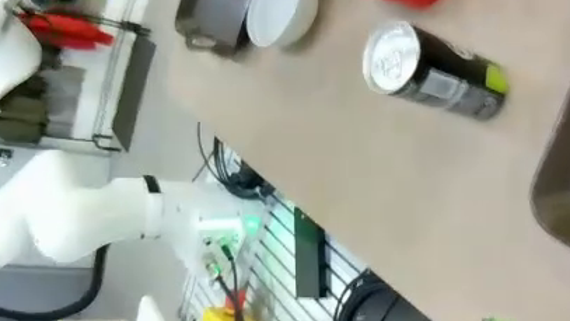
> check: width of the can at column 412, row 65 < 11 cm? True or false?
true
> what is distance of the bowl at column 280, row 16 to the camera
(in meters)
Approximately 0.605 m.
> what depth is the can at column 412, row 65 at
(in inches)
Roughly 12.6 in.
